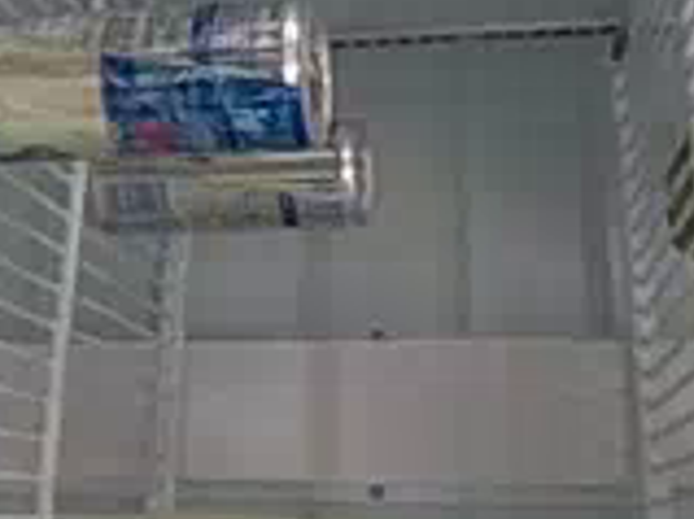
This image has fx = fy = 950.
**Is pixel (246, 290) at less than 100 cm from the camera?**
Yes.

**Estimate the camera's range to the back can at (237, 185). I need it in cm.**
Maybe 43.7 cm.

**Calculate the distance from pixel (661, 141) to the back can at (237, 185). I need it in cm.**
Roughly 24.9 cm in a straight line.

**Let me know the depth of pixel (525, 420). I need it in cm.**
Somewhere near 55.2 cm.

